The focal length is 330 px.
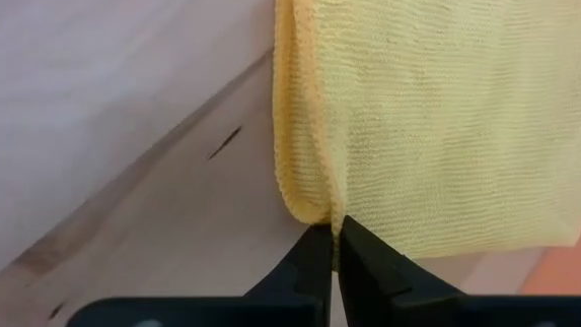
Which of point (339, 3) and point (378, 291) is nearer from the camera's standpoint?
point (378, 291)

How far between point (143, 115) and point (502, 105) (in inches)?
5.19

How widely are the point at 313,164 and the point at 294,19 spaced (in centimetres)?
4.4

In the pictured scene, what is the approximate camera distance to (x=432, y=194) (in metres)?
0.117

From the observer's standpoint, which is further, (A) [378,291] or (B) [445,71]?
(B) [445,71]

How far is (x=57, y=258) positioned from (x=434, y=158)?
0.395 ft

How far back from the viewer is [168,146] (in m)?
0.096

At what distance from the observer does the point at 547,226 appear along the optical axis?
0.139 meters

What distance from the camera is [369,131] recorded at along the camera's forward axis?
105mm

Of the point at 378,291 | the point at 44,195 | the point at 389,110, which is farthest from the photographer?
the point at 389,110

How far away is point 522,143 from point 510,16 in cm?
5.1

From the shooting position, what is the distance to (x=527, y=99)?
0.134 meters

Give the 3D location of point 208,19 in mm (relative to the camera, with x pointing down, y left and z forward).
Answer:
(-42, 24, 98)

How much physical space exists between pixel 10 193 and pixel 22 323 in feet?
0.112

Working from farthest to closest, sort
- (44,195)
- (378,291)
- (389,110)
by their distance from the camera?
1. (389,110)
2. (44,195)
3. (378,291)

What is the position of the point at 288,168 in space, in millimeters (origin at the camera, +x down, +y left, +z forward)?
(1, 1, 101)

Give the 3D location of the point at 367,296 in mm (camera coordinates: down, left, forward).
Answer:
(28, -16, 68)

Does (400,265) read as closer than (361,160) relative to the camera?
Yes

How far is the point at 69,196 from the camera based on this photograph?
0.289 feet

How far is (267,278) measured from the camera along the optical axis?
65 millimetres

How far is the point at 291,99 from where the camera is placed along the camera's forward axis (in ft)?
0.332

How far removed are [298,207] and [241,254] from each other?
0.080 ft

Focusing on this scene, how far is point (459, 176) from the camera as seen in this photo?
0.122 metres
